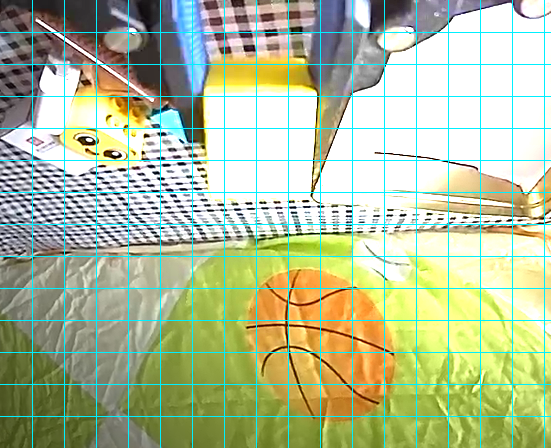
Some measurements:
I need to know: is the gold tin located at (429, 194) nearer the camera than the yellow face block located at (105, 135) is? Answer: no
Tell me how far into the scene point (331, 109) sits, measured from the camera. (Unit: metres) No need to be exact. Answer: about 0.10 m
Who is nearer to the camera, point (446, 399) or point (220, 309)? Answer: point (446, 399)
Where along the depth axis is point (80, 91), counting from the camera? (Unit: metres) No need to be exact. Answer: about 0.27 m
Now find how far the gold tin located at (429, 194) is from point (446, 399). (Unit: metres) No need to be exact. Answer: about 0.21 m
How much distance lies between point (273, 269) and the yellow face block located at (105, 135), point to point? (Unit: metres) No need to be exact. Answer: about 0.27 m
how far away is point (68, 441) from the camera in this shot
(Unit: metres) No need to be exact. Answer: about 0.50 m
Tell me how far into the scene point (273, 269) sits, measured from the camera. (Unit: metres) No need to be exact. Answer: about 0.51 m
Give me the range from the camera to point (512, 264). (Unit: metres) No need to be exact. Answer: about 0.47 m
